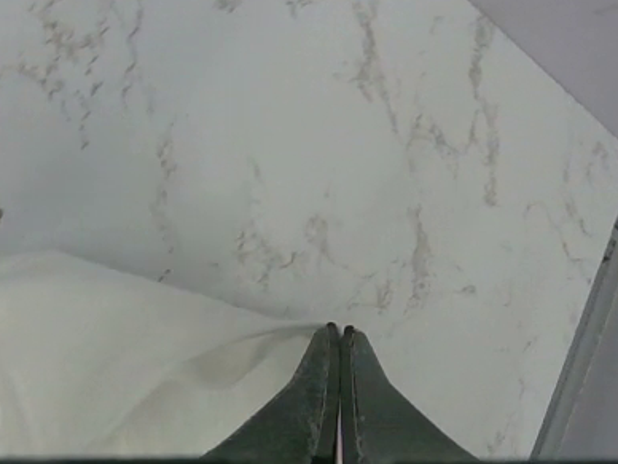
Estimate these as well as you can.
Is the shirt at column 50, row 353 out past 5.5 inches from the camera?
Yes.
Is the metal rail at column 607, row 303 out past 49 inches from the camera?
No.
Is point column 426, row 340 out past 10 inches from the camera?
Yes.
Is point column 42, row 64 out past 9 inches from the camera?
Yes.
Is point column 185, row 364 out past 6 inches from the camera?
Yes.
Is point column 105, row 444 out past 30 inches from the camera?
No.
